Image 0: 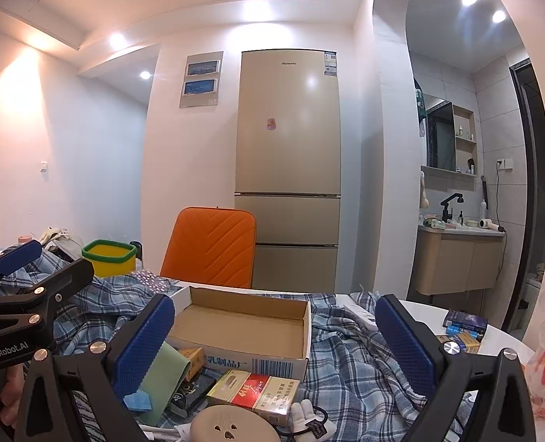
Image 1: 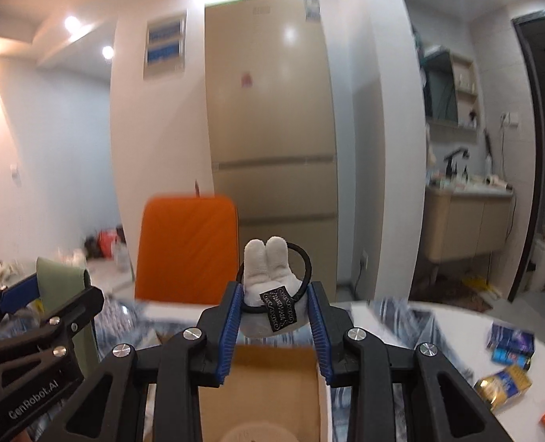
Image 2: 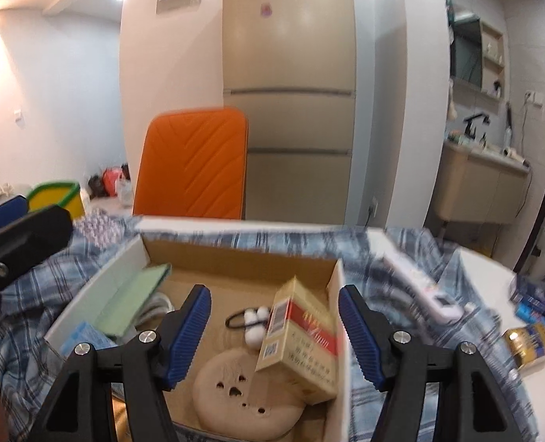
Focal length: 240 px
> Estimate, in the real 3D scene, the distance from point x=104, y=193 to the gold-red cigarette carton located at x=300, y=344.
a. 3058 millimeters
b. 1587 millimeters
a.
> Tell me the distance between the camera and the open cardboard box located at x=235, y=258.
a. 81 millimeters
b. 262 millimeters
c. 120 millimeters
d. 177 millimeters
b.
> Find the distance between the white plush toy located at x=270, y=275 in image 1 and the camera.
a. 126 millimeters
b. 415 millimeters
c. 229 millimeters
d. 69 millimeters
a.
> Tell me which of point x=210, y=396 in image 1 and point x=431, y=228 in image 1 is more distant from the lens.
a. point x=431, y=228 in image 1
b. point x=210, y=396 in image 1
a.
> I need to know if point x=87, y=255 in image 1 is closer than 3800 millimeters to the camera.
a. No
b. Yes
b.
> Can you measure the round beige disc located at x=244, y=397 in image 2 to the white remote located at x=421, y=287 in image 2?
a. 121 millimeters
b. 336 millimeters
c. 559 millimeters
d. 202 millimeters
d.
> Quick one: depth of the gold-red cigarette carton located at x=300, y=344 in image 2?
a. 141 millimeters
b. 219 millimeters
a.
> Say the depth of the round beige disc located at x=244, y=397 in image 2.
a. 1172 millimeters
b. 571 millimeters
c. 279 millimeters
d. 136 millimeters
d.
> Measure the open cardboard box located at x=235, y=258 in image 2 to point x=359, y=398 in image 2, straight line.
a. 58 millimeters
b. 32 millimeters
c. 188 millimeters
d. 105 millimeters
c.
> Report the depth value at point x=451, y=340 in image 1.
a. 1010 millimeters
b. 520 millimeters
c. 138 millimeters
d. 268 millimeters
d.
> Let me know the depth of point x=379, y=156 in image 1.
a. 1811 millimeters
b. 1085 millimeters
b.
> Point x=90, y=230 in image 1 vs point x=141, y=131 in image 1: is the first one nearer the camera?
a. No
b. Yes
a.
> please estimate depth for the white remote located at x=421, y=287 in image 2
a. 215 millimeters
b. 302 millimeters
a.
